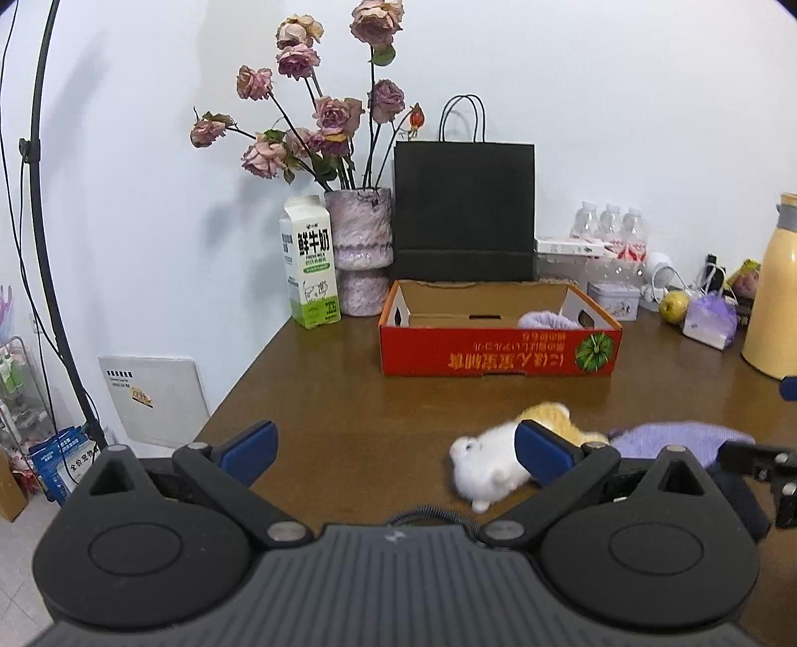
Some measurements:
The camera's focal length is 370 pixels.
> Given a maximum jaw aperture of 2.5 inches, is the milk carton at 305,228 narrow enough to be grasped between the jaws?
No.
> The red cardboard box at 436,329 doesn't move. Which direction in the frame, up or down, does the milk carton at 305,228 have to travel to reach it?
Down.
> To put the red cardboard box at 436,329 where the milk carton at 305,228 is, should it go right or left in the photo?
Left.
